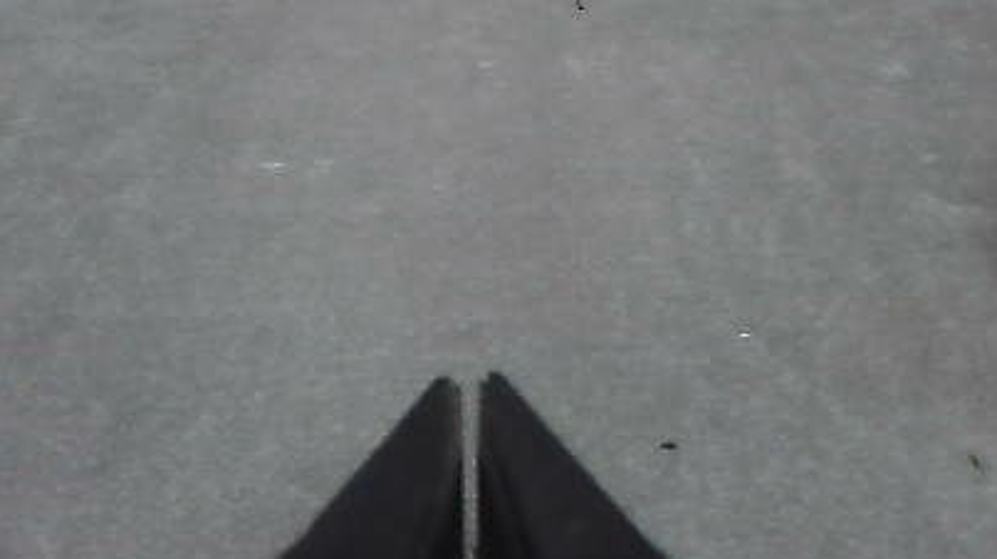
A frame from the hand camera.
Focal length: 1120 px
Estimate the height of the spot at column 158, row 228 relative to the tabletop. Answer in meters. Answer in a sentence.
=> Measured up from the tabletop, the spot at column 158, row 228 is at 0.000 m.
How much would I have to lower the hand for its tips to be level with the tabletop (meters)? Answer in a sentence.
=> The tool tip's height over the tabletop is 0.118 m.
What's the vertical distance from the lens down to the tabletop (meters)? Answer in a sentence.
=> The lens's height over the tabletop is 0.210 m.
